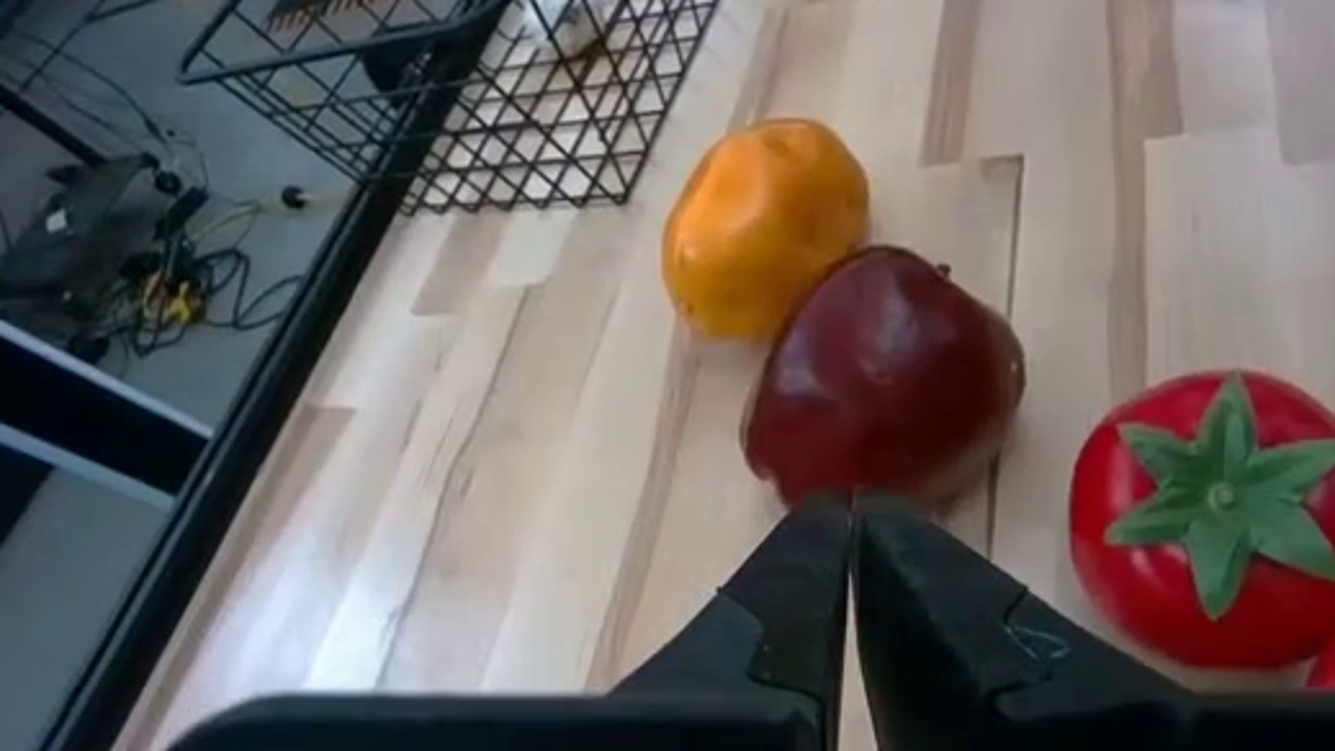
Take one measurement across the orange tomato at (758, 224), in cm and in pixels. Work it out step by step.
Physical size ≈ 8.5 cm
Endpoints: (679, 309), (838, 140)
Size in pixels = √((838 - 679)² + (309 - 140)²) = 232 px
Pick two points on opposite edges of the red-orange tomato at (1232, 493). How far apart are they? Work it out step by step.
Physical size ≈ 6.2 cm
Endpoints: (1232, 374), (1232, 664)
Size in pixels = 664 - 374 = 290 px
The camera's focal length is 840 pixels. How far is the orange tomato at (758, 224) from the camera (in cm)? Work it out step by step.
Depth = focal length × physical size / size in pixels = 840 × 8.5 / 232 = 30.8 cm
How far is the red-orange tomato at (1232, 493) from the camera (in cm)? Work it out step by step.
Depth = focal length × physical size / size in pixels = 840 × 6.2 / 290 = 18.0 cm
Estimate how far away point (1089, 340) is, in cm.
27.7
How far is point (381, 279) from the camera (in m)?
0.457
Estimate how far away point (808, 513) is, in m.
0.096
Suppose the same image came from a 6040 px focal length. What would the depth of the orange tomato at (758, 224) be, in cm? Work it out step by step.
Depth = focal length × physical size / size in pixels = 6040 × 8.5 / 232 = 221.3 cm
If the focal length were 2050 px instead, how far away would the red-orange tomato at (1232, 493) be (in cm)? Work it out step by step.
Depth = focal length × physical size / size in pixels = 2050 × 6.2 / 290 = 43.8 cm
